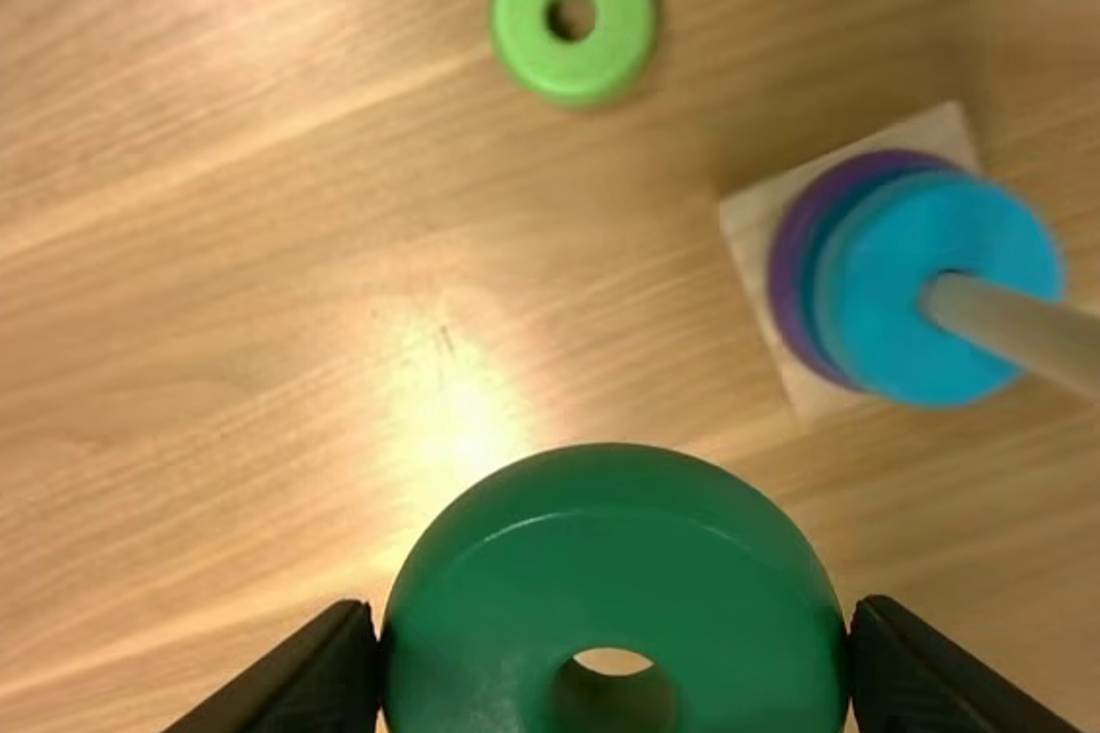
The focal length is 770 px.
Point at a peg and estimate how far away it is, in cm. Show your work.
Pixel: (1083, 353)
Edge pixels: (1064, 387), (1092, 314)
Apparent span = √((1092 - 1064)² + (387 - 314)²) = 78 px
Real span ≈ 1.4 cm
Distance = focal length · real span / apparent span = 770 · 1.4 / 78 = 13.8 cm
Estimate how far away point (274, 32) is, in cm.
25.6
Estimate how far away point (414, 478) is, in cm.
29.6
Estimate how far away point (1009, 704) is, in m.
0.064
